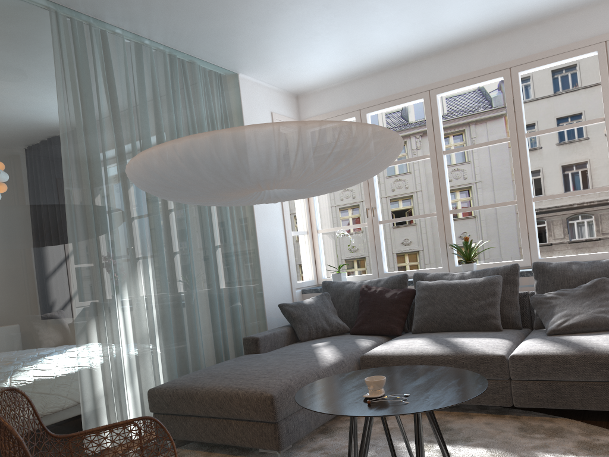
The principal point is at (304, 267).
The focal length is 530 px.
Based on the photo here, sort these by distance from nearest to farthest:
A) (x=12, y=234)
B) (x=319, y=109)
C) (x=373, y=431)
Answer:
(x=12, y=234)
(x=373, y=431)
(x=319, y=109)

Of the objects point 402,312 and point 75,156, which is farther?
point 402,312

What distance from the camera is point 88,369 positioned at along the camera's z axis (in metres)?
3.13

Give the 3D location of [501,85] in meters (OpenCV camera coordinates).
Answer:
(20.78, -19.18, 55.42)

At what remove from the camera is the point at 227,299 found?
4240mm

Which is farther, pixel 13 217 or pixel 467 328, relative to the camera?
pixel 467 328

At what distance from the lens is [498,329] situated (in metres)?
3.67

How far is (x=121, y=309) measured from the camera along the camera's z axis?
11.0 feet

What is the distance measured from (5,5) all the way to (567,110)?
58936 mm

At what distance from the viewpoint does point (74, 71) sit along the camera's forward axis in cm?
323

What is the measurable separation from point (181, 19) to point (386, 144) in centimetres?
195

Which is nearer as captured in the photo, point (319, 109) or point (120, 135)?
point (120, 135)

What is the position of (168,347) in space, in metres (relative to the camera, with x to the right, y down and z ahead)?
(-0.95, 0.55, 3.67)

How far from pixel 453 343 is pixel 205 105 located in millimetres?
2650

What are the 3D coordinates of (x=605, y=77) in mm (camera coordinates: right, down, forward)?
(2287, -1449, 3993)

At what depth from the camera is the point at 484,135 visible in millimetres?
57089

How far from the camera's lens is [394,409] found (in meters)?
2.00

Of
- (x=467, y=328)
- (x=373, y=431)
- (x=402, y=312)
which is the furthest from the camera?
(x=402, y=312)

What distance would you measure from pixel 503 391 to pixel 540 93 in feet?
194

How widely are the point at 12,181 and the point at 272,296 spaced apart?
95.2 inches

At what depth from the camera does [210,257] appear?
162 inches

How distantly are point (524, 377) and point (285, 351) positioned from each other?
161cm

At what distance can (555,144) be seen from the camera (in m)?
53.8
